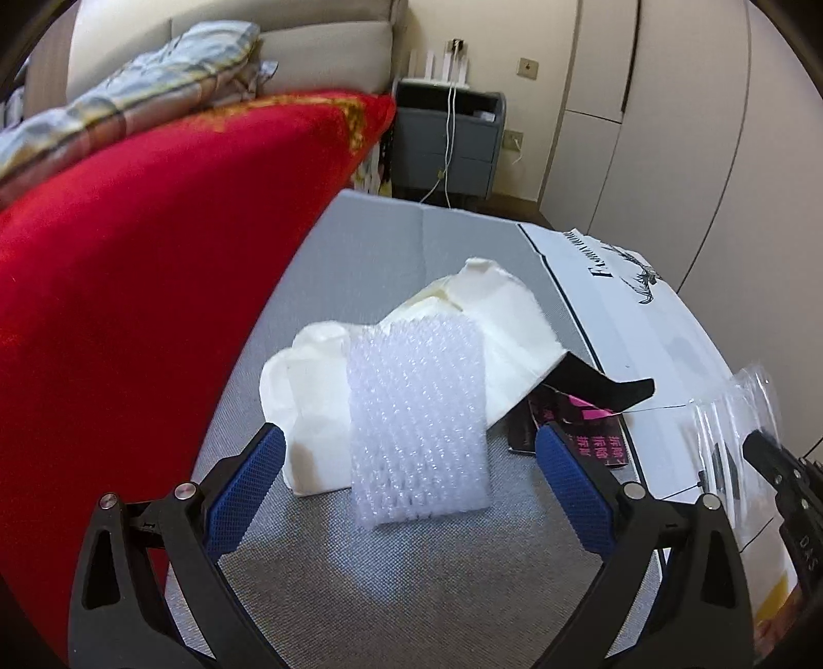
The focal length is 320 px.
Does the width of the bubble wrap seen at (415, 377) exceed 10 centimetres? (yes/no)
no
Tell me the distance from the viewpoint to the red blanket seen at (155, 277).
11.1 centimetres
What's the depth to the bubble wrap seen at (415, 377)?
13.5 centimetres
